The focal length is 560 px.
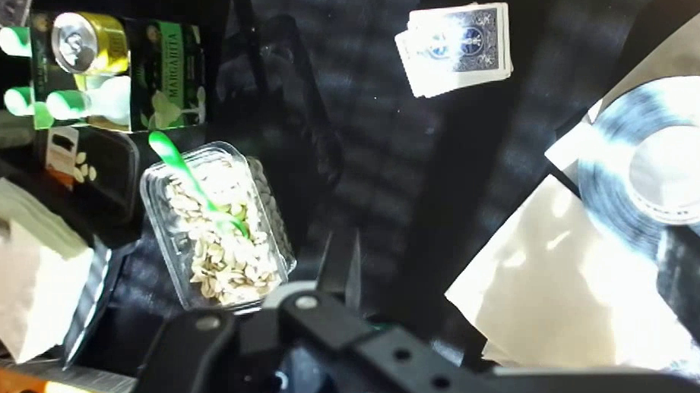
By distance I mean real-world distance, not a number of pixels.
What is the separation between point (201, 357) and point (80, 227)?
2.410 ft

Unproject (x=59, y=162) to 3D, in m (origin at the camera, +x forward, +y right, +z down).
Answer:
(0.792, -0.386, -0.046)

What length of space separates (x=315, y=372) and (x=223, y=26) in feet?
1.945

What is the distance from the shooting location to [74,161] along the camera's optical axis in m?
0.779

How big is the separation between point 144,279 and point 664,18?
686 millimetres

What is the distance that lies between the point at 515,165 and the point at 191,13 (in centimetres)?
40.6

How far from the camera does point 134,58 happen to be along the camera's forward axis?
0.567m

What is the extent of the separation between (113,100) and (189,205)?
138mm

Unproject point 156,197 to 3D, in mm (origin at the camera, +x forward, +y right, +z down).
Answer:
(653, -216, 1)

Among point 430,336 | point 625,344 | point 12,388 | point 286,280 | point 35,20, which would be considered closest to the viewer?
point 625,344

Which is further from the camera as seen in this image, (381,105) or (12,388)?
(12,388)

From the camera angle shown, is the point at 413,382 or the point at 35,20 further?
the point at 35,20

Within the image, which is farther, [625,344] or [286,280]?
[286,280]

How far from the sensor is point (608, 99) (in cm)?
47.8

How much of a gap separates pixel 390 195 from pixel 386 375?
0.511 m

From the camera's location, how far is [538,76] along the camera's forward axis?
50.3 cm

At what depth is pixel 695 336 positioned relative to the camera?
0.434ft

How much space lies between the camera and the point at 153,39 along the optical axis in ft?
1.917

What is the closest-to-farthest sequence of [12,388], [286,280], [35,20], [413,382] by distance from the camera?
[413,382] < [35,20] < [286,280] < [12,388]

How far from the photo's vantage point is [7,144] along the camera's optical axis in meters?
0.782

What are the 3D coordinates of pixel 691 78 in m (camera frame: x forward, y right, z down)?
(0.404, 0.263, -0.091)

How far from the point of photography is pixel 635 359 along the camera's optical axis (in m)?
0.491

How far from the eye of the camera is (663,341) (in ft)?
1.591
